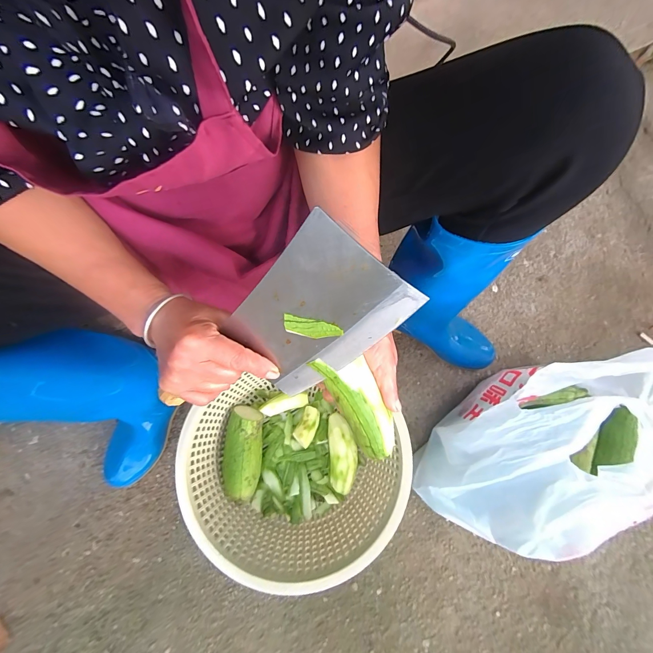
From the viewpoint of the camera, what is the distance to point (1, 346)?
0.952ft

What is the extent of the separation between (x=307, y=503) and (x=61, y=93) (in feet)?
1.848

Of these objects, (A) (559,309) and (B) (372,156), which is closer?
(B) (372,156)

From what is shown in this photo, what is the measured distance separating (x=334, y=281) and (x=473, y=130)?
18.2 centimetres

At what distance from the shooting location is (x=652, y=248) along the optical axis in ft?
2.247

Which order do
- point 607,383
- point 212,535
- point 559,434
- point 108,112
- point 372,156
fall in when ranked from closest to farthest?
1. point 108,112
2. point 372,156
3. point 559,434
4. point 212,535
5. point 607,383

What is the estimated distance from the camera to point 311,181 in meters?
0.302

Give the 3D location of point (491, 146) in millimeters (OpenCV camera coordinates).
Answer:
(135, -147, 262)

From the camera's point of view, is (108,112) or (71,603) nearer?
(108,112)

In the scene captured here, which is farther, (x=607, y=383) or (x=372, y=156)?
(x=607, y=383)

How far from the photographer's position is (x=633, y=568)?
53.3 cm

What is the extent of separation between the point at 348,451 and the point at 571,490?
0.947ft

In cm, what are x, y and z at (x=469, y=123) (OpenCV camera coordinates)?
(12.0, -17.1, 27.0)

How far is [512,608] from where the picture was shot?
522mm

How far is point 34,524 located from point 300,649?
0.480 m

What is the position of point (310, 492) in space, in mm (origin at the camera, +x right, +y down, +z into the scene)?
(-26, 278, 535)

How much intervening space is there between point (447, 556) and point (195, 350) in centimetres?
55.4

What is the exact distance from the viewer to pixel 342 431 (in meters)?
0.530

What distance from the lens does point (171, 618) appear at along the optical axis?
0.507 metres

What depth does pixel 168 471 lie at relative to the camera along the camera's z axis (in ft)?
1.856

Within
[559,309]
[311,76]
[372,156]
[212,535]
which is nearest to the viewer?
[311,76]

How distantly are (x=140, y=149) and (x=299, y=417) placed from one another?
0.452 metres

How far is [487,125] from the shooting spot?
0.860ft
